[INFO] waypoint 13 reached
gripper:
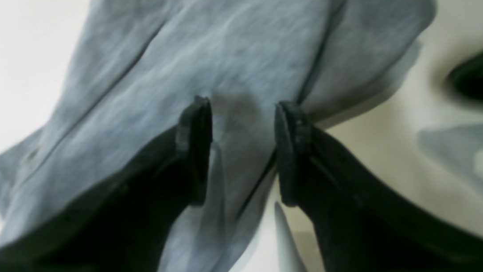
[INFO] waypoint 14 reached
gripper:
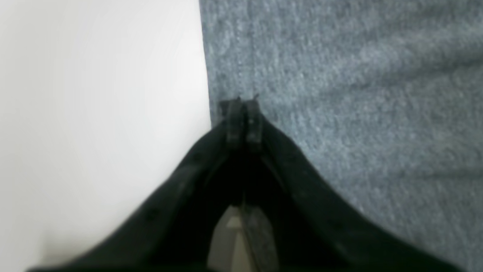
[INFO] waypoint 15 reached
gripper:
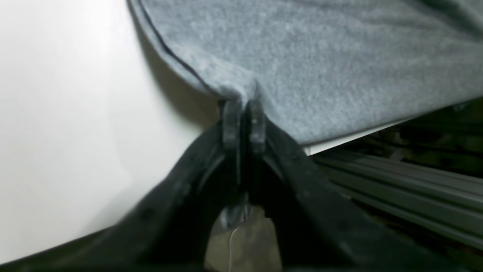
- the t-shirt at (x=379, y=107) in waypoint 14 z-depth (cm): 13
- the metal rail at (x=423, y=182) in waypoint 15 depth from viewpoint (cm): 32
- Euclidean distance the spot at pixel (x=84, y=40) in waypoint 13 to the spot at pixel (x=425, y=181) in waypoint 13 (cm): 26
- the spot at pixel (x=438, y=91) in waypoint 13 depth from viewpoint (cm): 19
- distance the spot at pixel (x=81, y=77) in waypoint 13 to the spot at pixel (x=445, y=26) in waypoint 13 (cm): 29
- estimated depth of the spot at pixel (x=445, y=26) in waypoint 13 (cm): 20
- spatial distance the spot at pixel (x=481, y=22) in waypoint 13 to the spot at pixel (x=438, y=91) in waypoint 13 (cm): 8
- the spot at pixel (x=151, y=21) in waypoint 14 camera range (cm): 12
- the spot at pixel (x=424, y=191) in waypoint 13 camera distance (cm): 18
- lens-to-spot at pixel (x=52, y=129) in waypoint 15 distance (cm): 14
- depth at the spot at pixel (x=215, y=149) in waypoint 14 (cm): 9
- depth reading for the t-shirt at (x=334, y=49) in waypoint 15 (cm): 21
